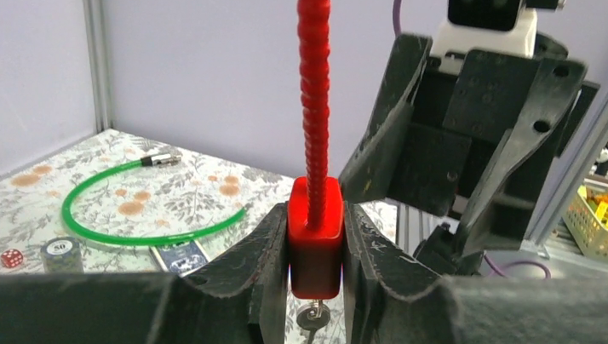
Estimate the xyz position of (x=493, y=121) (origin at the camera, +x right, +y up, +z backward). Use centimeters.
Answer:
(10.6, 2.8, -19.7)

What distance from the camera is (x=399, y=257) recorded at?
8.8 cm

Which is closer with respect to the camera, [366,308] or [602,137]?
[366,308]

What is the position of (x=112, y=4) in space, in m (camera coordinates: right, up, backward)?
(-0.401, 0.352, -0.784)

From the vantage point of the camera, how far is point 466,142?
20.4 centimetres

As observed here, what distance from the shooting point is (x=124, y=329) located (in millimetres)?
32

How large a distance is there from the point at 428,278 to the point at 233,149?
0.823 metres

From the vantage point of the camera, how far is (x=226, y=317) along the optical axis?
48 millimetres

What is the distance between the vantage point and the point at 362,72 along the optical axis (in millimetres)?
722

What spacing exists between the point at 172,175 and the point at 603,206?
955mm

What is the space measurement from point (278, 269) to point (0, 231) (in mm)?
651

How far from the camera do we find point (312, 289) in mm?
121

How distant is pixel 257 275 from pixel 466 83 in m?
0.179

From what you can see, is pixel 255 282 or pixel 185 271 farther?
pixel 185 271

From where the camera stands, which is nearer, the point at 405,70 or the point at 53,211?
the point at 405,70

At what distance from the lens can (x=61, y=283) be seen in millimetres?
35

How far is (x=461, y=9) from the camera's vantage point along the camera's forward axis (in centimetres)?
21.2

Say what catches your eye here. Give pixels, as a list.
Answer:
- red cable lock (314, 235)
